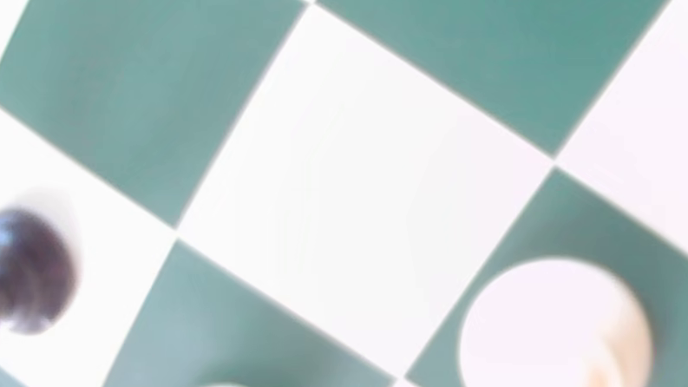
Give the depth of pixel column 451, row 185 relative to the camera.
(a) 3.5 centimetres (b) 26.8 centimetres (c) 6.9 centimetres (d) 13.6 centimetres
(d)
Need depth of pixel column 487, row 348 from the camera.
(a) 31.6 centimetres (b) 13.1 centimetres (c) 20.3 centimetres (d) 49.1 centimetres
(b)
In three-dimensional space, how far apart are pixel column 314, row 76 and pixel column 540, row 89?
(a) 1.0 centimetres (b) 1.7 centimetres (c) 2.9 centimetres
(c)
